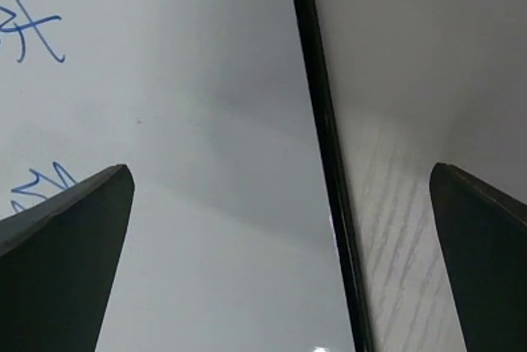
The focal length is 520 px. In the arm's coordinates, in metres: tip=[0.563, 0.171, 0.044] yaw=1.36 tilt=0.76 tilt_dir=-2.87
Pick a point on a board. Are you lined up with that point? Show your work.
Board: at (75, 7)
Going straight down, the gripper lands at: (314, 150)
Gap right in the image ≈ -0.099 m
Gap up in the image ≈ 0.047 m
Image right, in the arm's axes = (cos(yaw), sin(yaw)) = (cos(1.36), sin(1.36)) = (0.209, 0.978)
Image up, in the arm's axes = (-sin(yaw), cos(yaw)) = (-0.978, 0.209)
Move = gap right × image right + gap up × image up = -0.099 × (0.209, 0.978) + 0.047 × (-0.978, 0.209) = (-0.067, -0.087) m
New position = tip + move = (0.563, 0.171) + (-0.067, -0.087) = (0.496, 0.084) m
Distance to move = √((-0.067)² + (-0.087)²) = 0.110 m
Lined up (within 0.02 m)? 0.110 ≥ 0.02, so no
